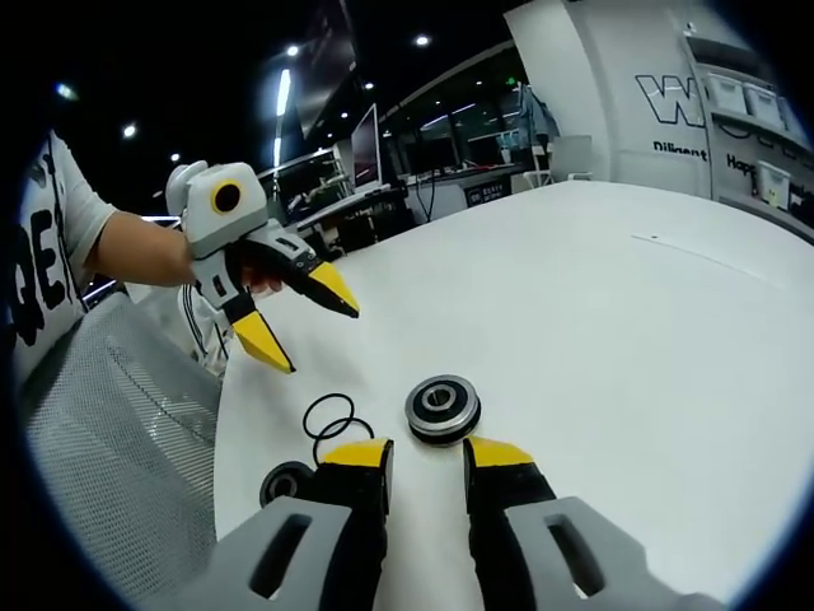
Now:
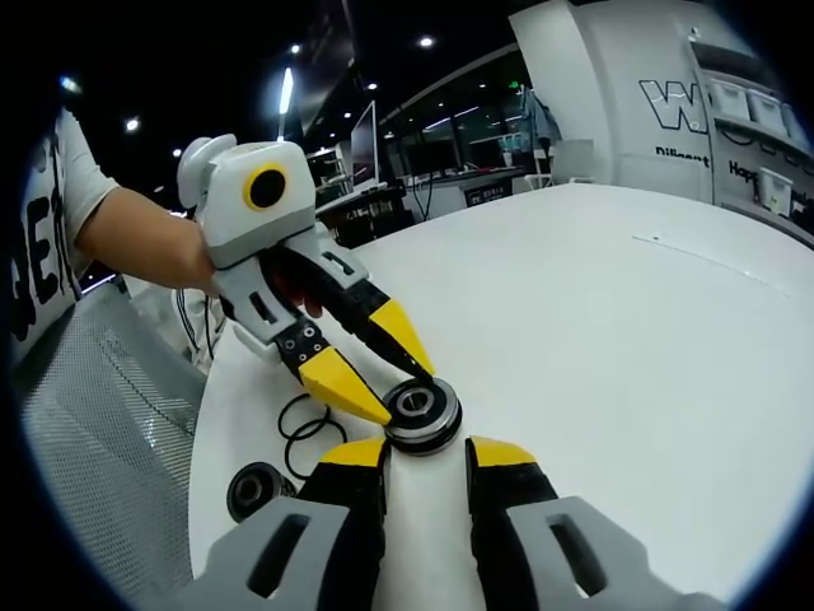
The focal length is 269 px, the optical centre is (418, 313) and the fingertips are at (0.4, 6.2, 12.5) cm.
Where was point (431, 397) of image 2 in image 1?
[453, 394]
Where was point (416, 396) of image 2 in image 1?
[439, 392]
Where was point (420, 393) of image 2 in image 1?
[442, 390]
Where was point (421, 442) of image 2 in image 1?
[445, 434]
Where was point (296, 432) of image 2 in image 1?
[323, 431]
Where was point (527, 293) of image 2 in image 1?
[531, 293]
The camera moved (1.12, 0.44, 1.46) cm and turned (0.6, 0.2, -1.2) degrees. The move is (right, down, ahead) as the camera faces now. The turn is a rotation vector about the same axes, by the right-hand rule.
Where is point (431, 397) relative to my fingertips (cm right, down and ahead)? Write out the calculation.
Same point in image 1: (453, 394)
Lens distortion: small
Without the rotation = (453, 394) rotated by (-0.6, -0.2, 1.2) degrees = (450, 398)
Shift in x = 450 − 431 = 19 px
Pixels from centre = 450 − 418 = 32 px
Depth = (focal length × move right − pixels from centre × move ahead) / shift = (269 × 1.12 − 32 × 1.46) / 19 = (301.28 − 46.72) / 19 = 254.56 / 19 = 13.4 cm
Right of the camera = (x − centre x) × depth / focal length = (431 − 418) × 13.4 / 269 = 0.6 cm
Down from the camera = (y − centre y) × depth / focal length = (397 − 313) × 13.4 / 269 = 4.2 cm
From the fingertips = (right, down, depth) − fingertips = (0.6, 4.2, 13.4) − (0.4, 6.2, 12.5) = (0.2, -2.0, 0.9) cm
Between the fingers? no
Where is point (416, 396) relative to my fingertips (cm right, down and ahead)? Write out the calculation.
Same point in image 1: (439, 392)
Lens distortion: small
Without the rotation = (439, 392) rotated by (-0.6, -0.2, 1.2) degrees = (436, 395)
Shift in x = 436 − 416 = 20 px
Pixels from centre = 436 − 418 = 18 px
Depth = (focal length × move right − pixels from centre × move ahead) / shift = (269 × 1.12 − 18 × 1.46) / 20 = (301.28 − 26.28) / 20 = 275 / 20 = 13.8 cm
Right of the camera = (x − centre x) × depth / focal length = (416 − 418) × 13.8 / 269 = -0.1 cm
Down from the camera = (y − centre y) × depth / focal length = (396 − 313) × 13.8 / 269 = 4.3 cm
From the fingertips = (right, down, depth) − fingertips = (-0.1, 4.3, 13.8) − (0.4, 6.2, 12.5) = (-0.5, -1.9, 1.3) cm
Between the fingers? maybe
